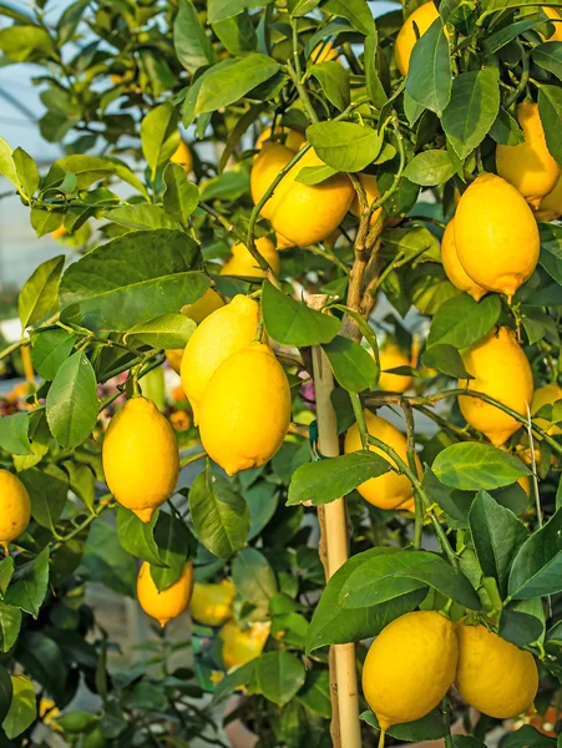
Planning a pinch grasp on the ripe lemon located at (x=246, y=409): how wide is it? Approximately 5.7 cm
Before I do anything, I need to know how wide the green leaf located at (x=132, y=281) is. Approximately 5.9 cm
What's the camera's distance to the green leaf located at (x=132, y=281)? Approximately 93.8 cm
Looking at this picture, how long is the ripe lemon located at (x=246, y=409)? Approximately 8.6 cm
Length of the green leaf located at (x=132, y=281)? Approximately 9.8 cm
Find the real distance, not the image one, between the green leaf located at (x=132, y=281) and the ripe lemon located at (x=246, y=409). Approximately 13.4 cm
